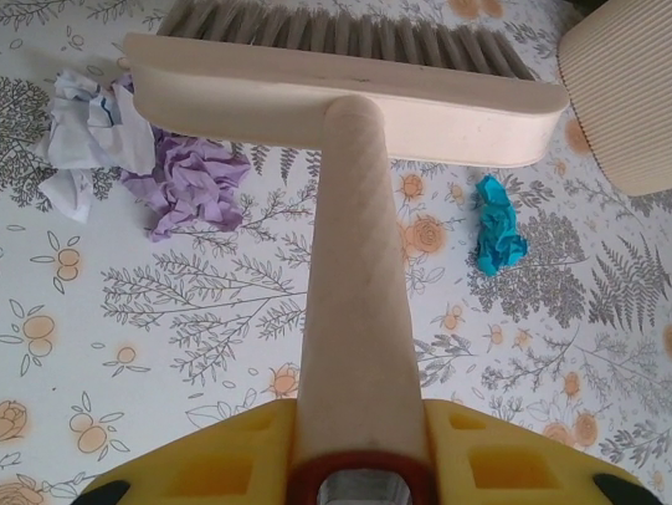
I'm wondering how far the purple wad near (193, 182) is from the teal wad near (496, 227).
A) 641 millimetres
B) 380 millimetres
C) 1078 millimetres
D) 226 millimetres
D
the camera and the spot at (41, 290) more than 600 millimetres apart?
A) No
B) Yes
A
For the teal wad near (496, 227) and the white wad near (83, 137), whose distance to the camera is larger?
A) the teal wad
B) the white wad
A
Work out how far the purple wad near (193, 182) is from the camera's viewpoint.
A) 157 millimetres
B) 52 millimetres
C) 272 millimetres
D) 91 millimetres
C
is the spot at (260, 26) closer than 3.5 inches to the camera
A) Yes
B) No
B
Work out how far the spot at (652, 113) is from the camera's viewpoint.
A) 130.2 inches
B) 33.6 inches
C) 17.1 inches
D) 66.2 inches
C
